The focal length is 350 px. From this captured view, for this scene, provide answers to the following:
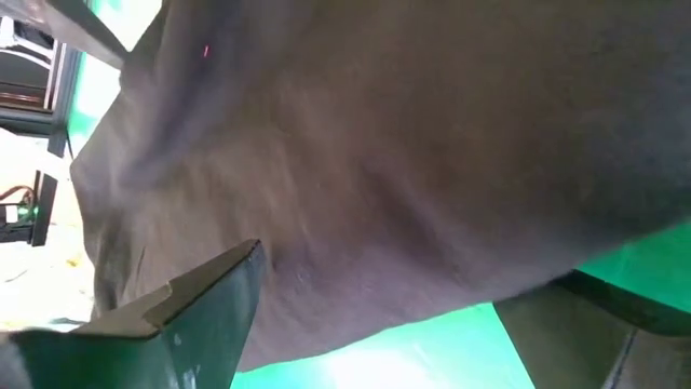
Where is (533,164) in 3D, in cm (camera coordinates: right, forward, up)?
(4.4, 8.2, 0.7)

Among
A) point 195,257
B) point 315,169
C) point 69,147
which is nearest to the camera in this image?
point 315,169

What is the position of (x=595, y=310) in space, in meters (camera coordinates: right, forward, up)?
(0.049, 0.068, -0.023)

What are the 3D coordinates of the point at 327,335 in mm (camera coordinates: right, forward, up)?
(-7, 130, -52)

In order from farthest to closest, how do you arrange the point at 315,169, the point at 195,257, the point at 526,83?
the point at 195,257
the point at 315,169
the point at 526,83

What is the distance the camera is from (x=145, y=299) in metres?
0.065

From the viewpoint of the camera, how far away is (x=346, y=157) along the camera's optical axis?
0.116m

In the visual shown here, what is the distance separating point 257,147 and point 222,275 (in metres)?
0.083

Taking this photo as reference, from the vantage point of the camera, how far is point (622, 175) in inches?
2.91

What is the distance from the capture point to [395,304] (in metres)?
0.109

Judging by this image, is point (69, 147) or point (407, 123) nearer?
point (407, 123)

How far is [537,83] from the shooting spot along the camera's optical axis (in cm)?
8.0

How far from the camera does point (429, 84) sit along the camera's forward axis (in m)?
0.097

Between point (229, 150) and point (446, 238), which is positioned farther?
point (229, 150)

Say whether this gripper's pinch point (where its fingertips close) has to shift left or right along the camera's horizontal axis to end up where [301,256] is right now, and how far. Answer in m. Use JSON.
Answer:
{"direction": "left", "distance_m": 0.027}

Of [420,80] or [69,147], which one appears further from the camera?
[69,147]

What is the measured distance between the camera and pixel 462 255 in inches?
3.60

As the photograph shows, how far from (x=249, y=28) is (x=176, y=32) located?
0.118ft

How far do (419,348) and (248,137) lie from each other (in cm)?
11.0

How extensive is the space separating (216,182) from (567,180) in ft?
0.479

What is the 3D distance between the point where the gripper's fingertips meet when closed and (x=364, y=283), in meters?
0.011

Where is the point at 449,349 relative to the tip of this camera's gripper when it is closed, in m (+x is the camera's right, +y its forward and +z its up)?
(0.024, 0.007, -0.033)

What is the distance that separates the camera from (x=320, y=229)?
12.2 cm

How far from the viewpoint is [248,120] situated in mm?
156

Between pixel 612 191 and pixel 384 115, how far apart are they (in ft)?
0.197

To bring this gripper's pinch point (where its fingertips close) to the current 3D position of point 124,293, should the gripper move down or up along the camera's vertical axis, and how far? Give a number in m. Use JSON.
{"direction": "down", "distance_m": 0.049}

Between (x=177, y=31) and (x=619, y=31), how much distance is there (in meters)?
0.158
